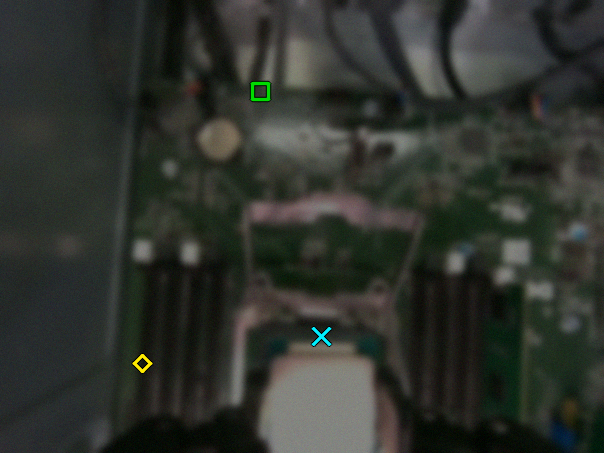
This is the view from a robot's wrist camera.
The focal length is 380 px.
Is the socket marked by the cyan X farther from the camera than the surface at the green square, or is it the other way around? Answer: surface at the green square
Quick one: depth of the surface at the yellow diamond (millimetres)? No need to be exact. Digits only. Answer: 170
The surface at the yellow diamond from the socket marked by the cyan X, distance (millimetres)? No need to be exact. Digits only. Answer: 84
